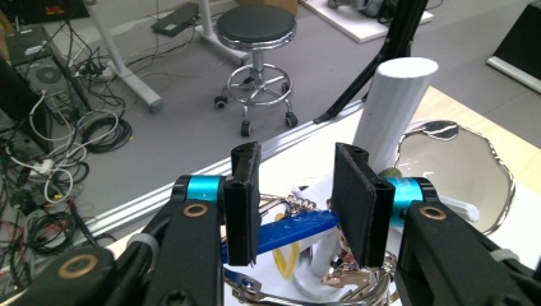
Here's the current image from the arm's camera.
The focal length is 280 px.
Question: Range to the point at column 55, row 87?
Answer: approx. 122.5 centimeters

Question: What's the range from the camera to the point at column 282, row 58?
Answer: approx. 172.2 centimeters

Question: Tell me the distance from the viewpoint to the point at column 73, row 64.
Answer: approx. 155.0 centimeters

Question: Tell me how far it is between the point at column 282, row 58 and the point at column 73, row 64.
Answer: approx. 120.3 centimeters

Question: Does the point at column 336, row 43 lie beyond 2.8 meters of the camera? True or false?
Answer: false

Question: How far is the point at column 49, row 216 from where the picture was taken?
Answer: approx. 99.5 centimeters

